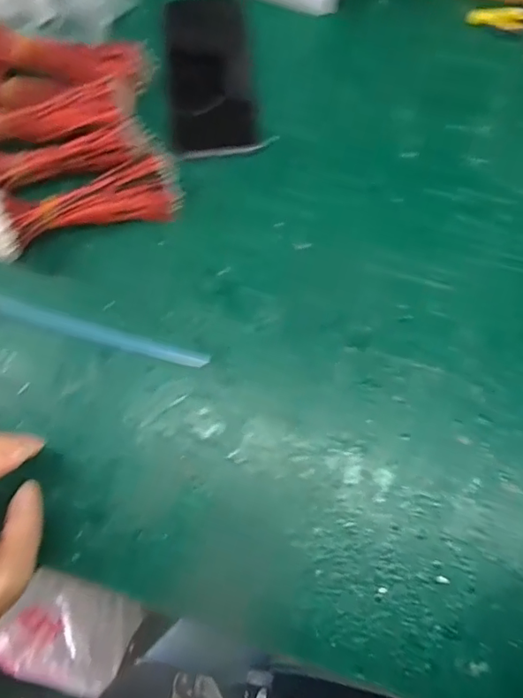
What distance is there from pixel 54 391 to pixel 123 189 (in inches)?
6.24

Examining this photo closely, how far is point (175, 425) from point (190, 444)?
0.058 ft

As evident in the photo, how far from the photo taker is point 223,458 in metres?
0.354

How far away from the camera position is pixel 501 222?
0.392m

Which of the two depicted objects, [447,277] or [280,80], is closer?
[447,277]

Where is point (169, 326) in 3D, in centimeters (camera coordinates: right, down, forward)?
(-6.9, -1.6, 38.2)

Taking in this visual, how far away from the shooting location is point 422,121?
42.5 centimetres

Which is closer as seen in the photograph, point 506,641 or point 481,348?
point 506,641

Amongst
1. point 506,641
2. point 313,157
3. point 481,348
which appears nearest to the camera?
point 506,641

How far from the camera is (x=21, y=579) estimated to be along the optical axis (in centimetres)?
30.3

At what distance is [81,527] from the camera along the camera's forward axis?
339 mm

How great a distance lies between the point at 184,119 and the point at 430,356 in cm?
38.2

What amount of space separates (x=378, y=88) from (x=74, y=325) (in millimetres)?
317

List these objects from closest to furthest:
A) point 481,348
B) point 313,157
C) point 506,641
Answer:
point 506,641, point 481,348, point 313,157

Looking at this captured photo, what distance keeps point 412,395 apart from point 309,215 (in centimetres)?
15.8

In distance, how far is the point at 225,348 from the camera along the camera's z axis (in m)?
0.374

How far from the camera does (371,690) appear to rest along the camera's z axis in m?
0.311

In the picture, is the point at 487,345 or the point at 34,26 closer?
the point at 487,345

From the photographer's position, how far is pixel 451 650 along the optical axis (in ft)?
1.044

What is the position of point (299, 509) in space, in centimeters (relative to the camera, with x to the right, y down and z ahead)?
(2.5, 10.6, 34.3)

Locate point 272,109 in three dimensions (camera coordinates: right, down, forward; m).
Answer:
(0.009, -0.199, 0.427)

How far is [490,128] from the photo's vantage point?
0.417m

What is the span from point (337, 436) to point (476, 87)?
31.4 cm
